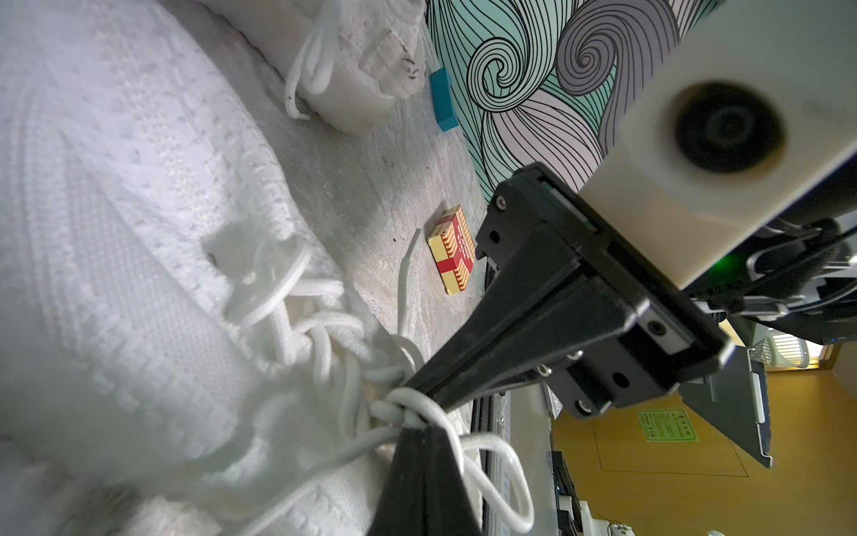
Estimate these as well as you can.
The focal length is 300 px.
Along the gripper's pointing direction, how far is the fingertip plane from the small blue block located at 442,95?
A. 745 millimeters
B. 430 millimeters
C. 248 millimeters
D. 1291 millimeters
B
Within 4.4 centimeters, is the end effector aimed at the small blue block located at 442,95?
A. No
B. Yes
A
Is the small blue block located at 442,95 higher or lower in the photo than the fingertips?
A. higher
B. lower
A
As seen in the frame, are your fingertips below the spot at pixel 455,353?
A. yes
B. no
A
